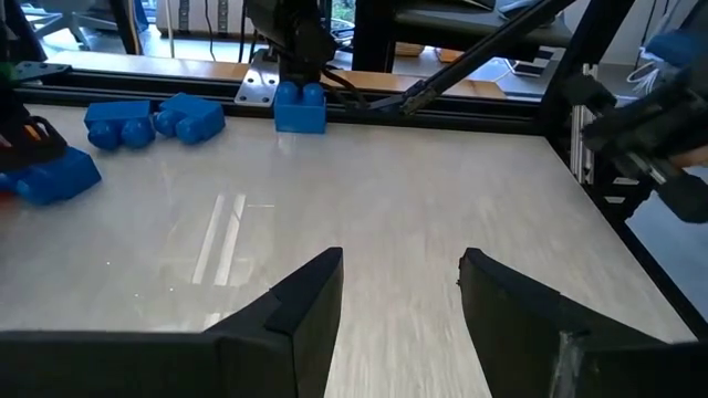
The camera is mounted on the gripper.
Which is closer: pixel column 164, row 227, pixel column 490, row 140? For pixel column 164, row 227 versus pixel column 490, row 140, closer to the camera is pixel column 164, row 227.
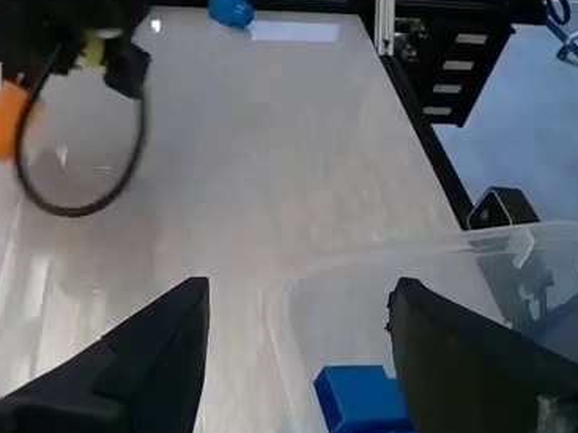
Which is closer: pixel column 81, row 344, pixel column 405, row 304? For pixel column 81, row 344 versus pixel column 405, row 304, closer to the camera is pixel column 405, row 304.
